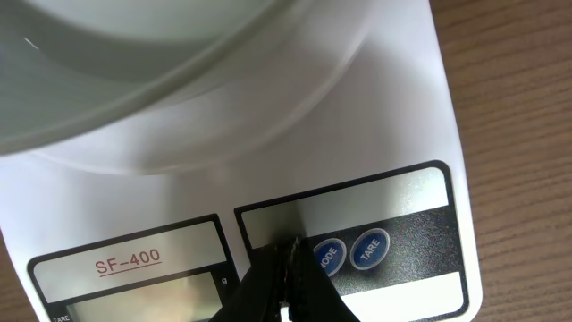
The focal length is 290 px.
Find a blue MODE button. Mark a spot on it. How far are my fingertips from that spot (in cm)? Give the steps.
Where the fingertips would meet: pixel (285, 264), depth ≈ 9.5 cm
Blue MODE button: pixel (331, 250), depth ≈ 9.5 cm
Ahead = object depth - fingertip depth = 9.5 - 9.5 = 0.0 cm
Right of the fingertips ≈ 1.5 cm
Down from the fingertips ≈ -0.4 cm
Straight-line distance = sqrt(ahead^2 + right^2 + down^2) = sqrt(0.0^2 + 1.5^2 + (-0.4)^2) = 1.6 cm
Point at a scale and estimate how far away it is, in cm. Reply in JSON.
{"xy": [131, 246], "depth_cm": 9.5}
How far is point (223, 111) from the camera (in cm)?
8.9
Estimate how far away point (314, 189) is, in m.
0.092
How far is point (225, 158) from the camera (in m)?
0.091
